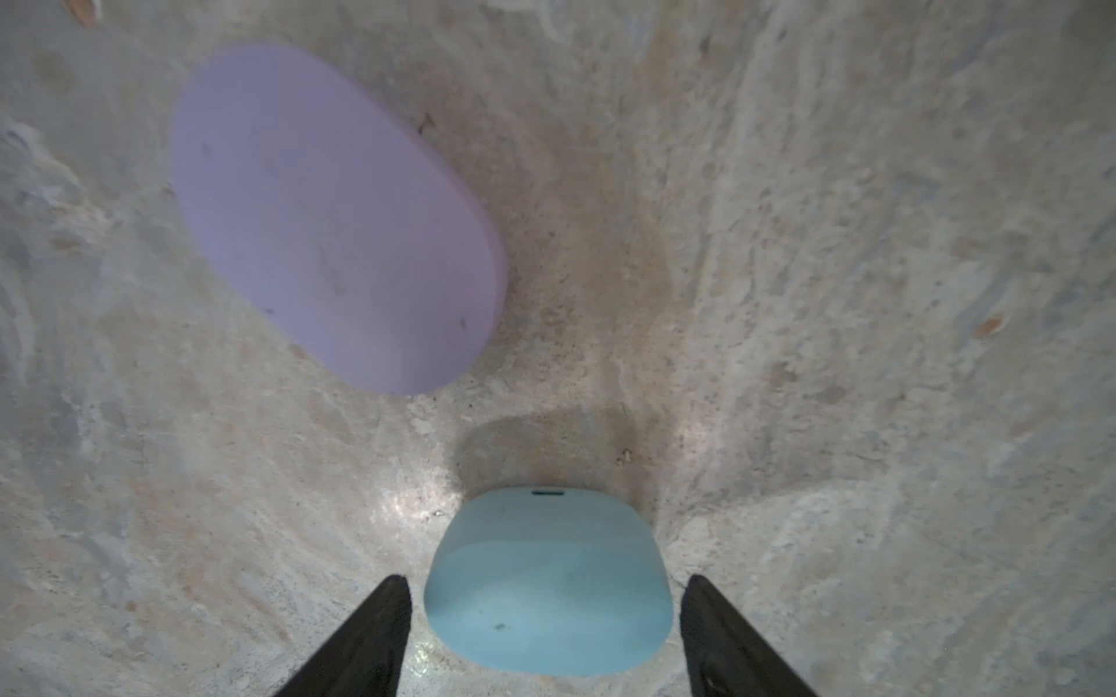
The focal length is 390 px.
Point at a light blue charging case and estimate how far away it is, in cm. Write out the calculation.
Pixel: (548, 591)
Endpoints: (428, 581), (666, 581)
Apparent size = 666 − 428 = 238 px
Real size ≈ 5.4 cm
Depth = focal length × real size / apparent size = 390 × 5.4 / 238 = 8.8 cm
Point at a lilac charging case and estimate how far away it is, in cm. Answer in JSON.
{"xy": [331, 216], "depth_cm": 6.5}
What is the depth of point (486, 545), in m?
0.088
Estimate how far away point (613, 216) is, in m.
0.084
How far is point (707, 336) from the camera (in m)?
0.091
